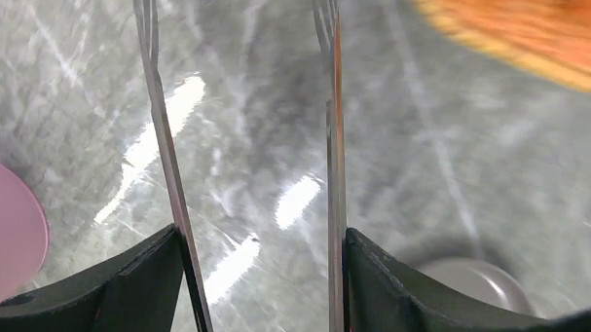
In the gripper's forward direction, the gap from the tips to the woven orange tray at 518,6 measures 13.5 centimeters.
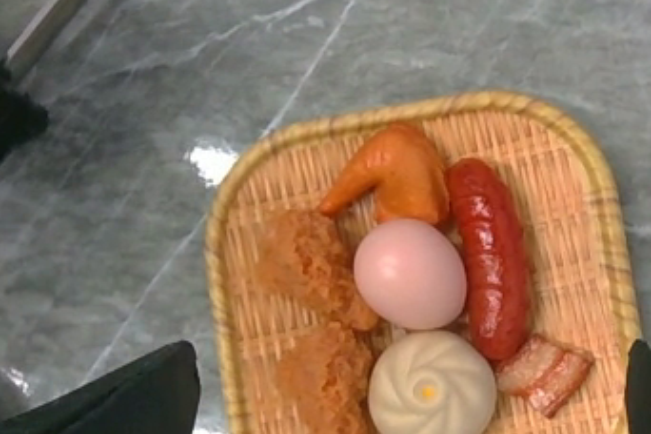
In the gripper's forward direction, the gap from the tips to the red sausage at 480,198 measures 16.5 centimeters.
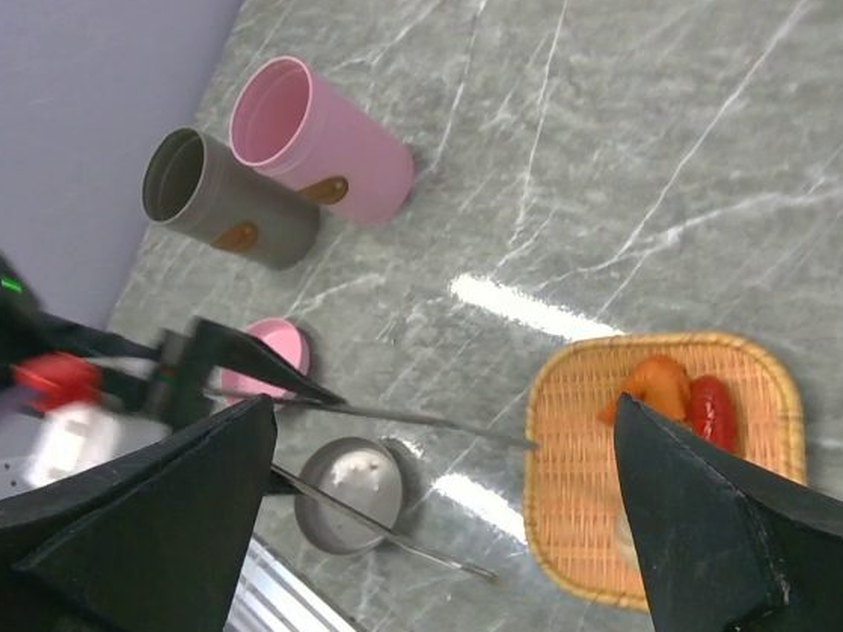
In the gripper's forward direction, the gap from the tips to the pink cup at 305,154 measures 37.7 centimeters.
